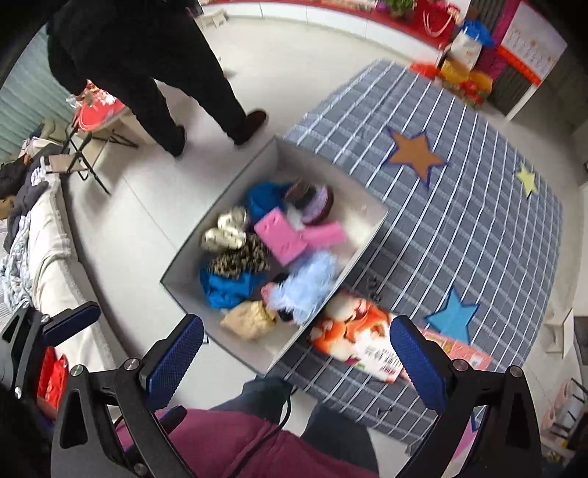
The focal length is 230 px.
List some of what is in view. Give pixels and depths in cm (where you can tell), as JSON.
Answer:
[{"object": "checked tablecloth", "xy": [459, 206], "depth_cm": 36.0}, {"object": "folding table", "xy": [95, 118]}, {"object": "orange printed packet", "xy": [362, 336], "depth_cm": 28.3}, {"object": "sofa", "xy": [43, 257]}, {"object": "white box", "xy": [190, 257], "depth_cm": 32.1}, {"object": "beige pouch", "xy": [247, 318], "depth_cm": 31.2}]

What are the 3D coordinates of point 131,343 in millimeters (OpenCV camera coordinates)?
(-931, 525, 949)

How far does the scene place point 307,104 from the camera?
1069mm

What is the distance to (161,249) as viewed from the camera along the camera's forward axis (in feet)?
3.29

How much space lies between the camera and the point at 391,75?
0.42 metres

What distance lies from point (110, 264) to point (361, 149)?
1.43m

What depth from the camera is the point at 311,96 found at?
107.7 centimetres

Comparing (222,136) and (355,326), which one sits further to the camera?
(222,136)

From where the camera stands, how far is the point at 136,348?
0.94m

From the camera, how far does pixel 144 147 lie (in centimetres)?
113.6

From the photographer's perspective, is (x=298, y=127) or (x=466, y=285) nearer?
(x=466, y=285)

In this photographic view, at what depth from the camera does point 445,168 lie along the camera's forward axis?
37.4 centimetres

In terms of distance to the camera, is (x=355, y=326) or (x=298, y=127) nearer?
(x=355, y=326)

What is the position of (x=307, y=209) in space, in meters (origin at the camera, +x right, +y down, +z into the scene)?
(0.017, -0.063, 0.346)

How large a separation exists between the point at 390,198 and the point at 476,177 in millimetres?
239

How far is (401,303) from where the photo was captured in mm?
347

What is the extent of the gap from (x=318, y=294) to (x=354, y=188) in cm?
15.5

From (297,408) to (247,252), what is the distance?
0.90 meters
